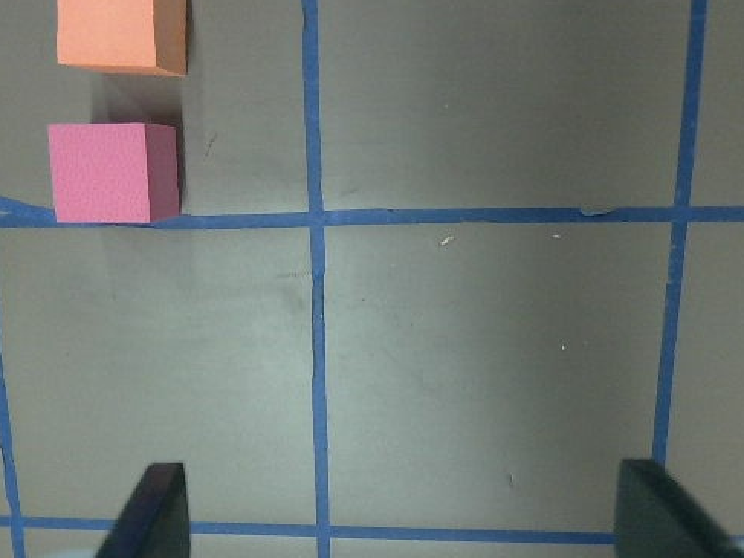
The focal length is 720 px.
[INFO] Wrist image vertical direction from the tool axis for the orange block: up
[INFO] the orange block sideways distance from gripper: 14.8 centimeters to the left
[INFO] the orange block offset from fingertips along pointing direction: 27.9 centimeters
